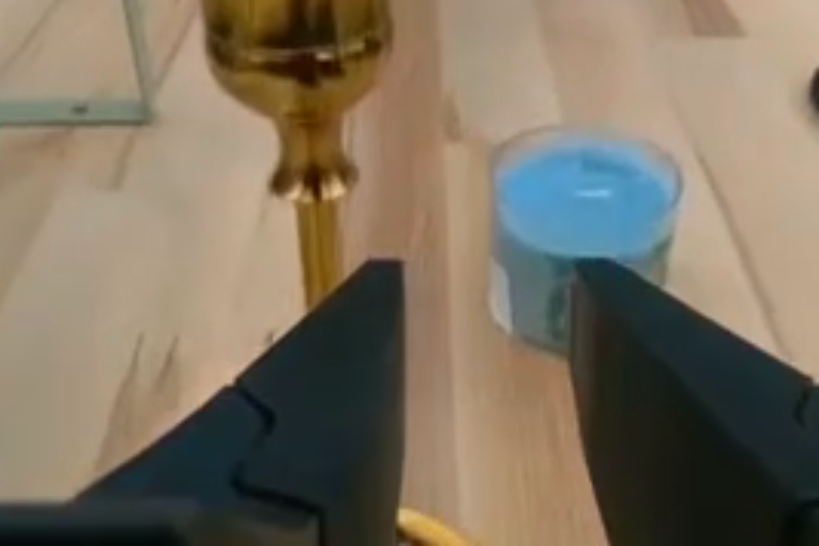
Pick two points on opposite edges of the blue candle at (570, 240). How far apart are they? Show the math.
Real span ≈ 4.4 cm
Opposite edges: (496, 238), (670, 244)
Span in pixels = √((670 − 496)² + (244 − 238)²) = 174 px
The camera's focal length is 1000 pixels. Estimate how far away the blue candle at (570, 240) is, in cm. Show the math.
Distance from the camera = focal length × real span / span in pixels = 1000 × 4.4 / 174 = 25.3 cm
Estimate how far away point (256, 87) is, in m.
0.119
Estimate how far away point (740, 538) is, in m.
0.065
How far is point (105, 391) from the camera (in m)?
0.261
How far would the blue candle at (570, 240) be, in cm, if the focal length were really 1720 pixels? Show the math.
Distance from the camera = focal length × real span / span in pixels = 1720 × 4.4 / 174 = 43.5 cm
